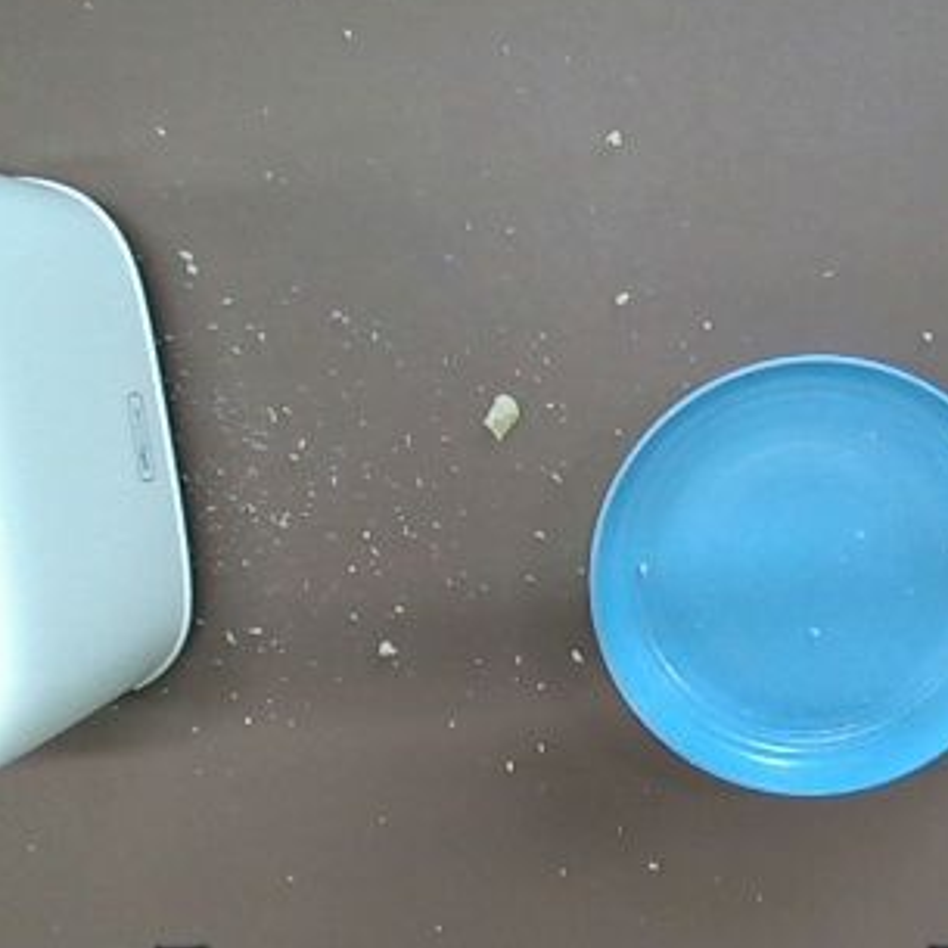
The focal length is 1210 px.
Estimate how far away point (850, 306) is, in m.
0.534
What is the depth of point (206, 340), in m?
0.540
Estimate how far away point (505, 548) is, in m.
0.553
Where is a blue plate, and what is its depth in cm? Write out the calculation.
Location: (815, 557)
Opposite edges: (814, 355), (814, 794)
Apparent span = 794 - 355 = 439 px
Actual span ~ 19.7 cm
Depth = focal length * actual span / apparent span = 1210 * 19.7 / 439 = 54.3 cm
